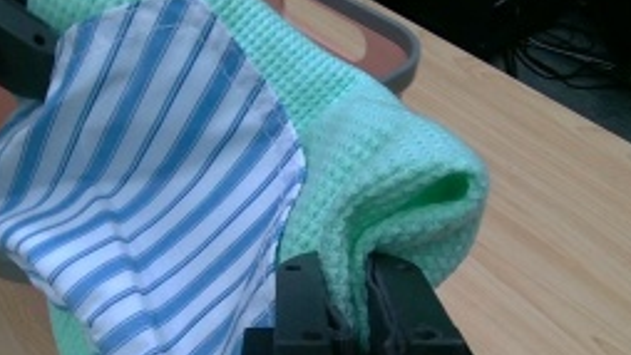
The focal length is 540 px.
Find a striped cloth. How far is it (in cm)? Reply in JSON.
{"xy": [130, 187], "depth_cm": 13.3}
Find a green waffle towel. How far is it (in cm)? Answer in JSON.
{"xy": [393, 192], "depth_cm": 9.4}
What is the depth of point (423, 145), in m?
0.095
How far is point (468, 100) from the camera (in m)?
0.445
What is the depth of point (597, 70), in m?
1.724
